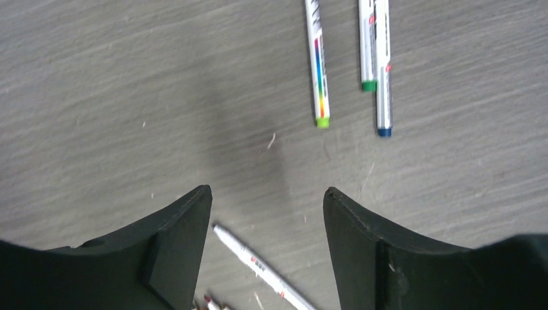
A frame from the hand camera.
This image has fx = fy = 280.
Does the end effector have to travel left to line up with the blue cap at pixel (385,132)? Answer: no
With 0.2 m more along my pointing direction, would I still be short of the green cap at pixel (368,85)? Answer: no
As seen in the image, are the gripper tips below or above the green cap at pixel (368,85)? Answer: below
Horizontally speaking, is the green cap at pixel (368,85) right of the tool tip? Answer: yes
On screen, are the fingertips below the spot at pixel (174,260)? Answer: no
